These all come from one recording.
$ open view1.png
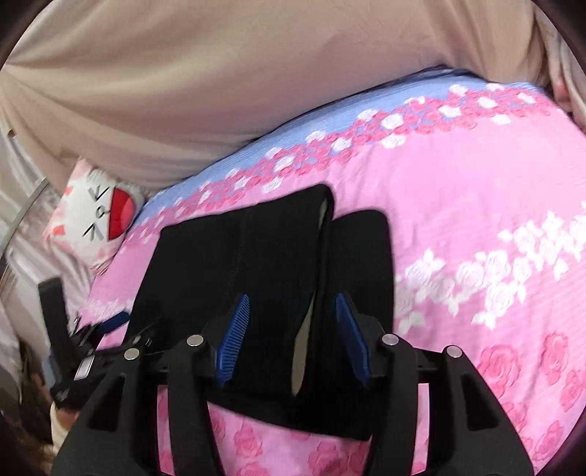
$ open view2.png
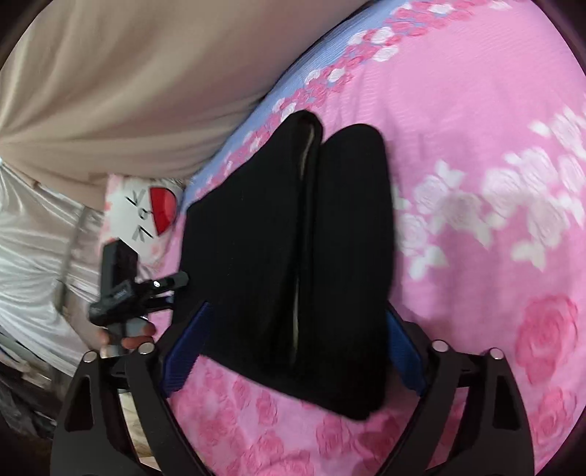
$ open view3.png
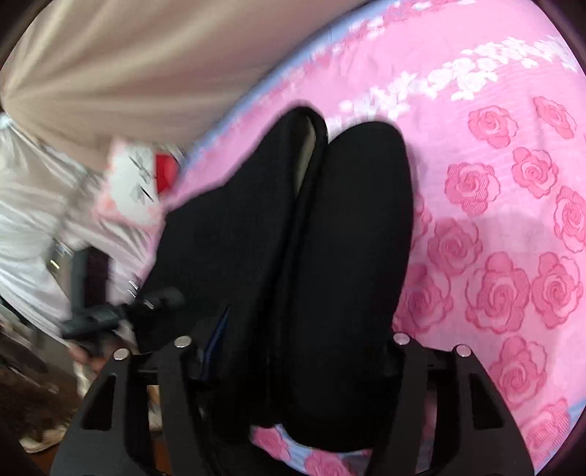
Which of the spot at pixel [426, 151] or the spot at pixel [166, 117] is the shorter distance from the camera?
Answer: The spot at pixel [426, 151] is in front.
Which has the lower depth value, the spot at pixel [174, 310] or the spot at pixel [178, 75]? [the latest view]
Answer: The closer one is the spot at pixel [174, 310].
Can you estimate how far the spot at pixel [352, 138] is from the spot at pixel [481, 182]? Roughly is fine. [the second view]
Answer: I get 9 cm.
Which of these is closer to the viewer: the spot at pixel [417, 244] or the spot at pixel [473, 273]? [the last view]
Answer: The closer one is the spot at pixel [473, 273].
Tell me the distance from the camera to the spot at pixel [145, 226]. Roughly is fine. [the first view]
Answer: 57 cm or so.
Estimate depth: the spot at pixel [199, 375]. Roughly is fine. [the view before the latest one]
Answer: The depth is 23 cm.
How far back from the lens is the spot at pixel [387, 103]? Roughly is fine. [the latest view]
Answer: The spot at pixel [387, 103] sits about 15 cm away.
